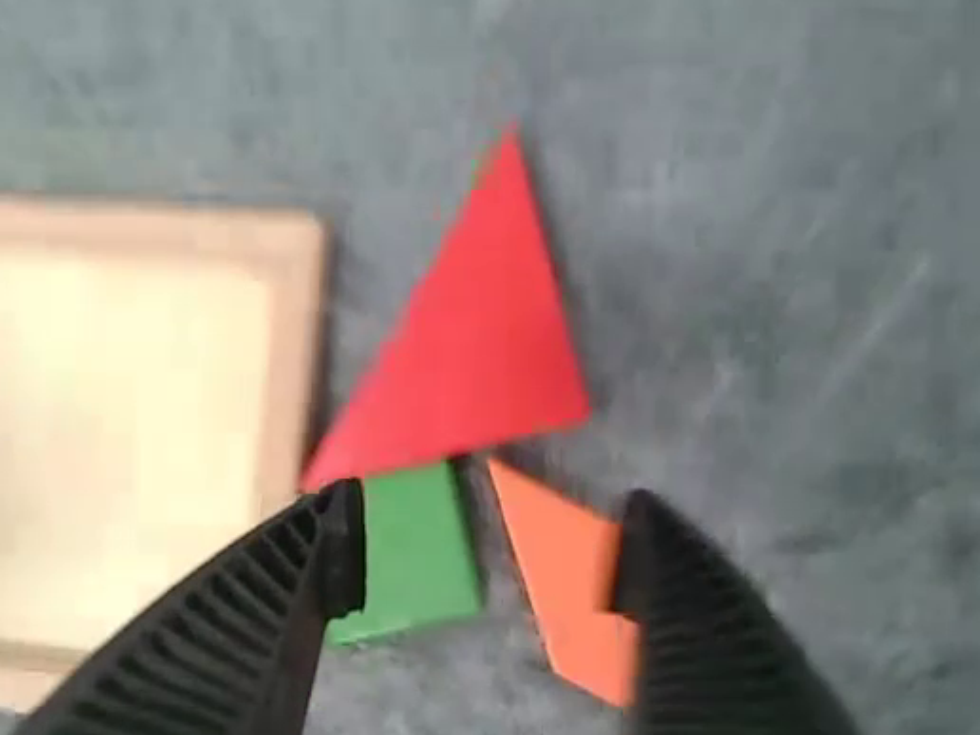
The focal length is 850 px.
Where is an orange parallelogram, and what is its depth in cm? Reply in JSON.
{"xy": [574, 582], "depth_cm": 18.5}
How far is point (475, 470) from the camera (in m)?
0.20
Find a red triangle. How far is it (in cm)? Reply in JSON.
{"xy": [468, 344], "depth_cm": 19.6}
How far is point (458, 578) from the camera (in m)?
0.19
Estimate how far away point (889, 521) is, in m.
0.18
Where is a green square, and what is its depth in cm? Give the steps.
Location: (407, 553)
Edges: (379, 476), (410, 629)
Apparent span = √((410 - 379)² + (629 - 476)²) = 156 px
Real span ≈ 3.4 cm
Distance from the camera = focal length · real span / apparent span = 850 · 3.4 / 156 = 18.5 cm
